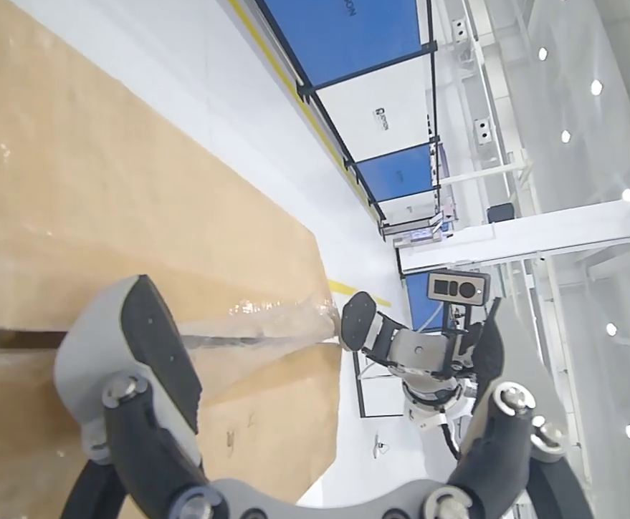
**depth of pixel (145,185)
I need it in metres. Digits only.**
0.169

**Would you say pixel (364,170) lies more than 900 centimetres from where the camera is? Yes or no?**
No.

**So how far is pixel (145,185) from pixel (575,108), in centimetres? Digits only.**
683.8

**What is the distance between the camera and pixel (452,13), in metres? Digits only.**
5.236

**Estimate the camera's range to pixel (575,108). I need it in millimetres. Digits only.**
5142

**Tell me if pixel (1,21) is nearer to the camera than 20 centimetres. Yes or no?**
Yes.

